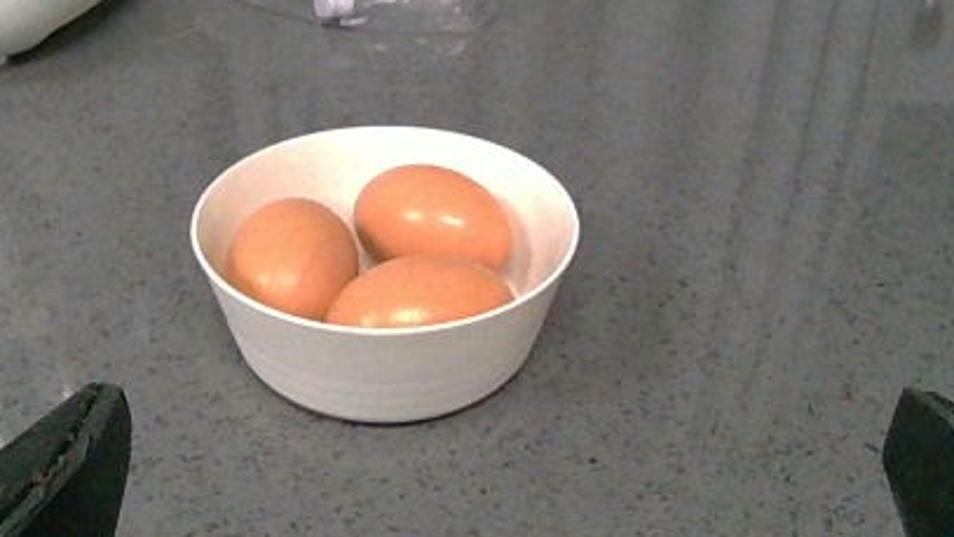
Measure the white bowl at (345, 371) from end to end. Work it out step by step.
Physical span ≈ 10.8 cm
Endpoints: (207, 274), (561, 274)
Apparent span = 561 − 207 = 354 px
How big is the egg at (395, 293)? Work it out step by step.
Physical span ≈ 5.0 cm
Endpoints: (334, 301), (503, 279)
Apparent span = √((503 − 334)² + (301 − 279)²) = 170 px
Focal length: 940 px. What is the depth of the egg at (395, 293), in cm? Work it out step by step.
Depth = focal length × physical span ÷ apparent span = 940 × 5.0 ÷ 170 = 27.6 cm
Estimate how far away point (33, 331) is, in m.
0.31
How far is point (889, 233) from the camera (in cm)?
37.2
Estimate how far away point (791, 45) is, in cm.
55.4
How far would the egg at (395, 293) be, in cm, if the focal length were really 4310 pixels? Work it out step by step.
Depth = focal length × physical span ÷ apparent span = 4310 × 5.0 ÷ 170 = 126.8 cm
